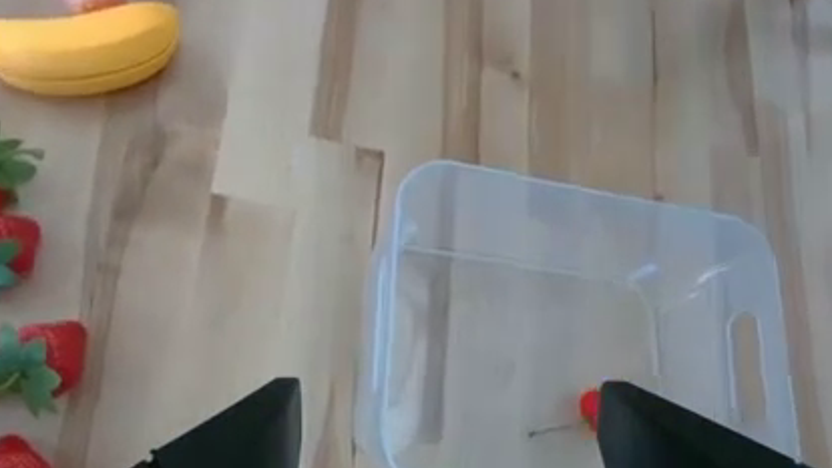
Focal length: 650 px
gripper tip distance to the banana (millimetres): 275
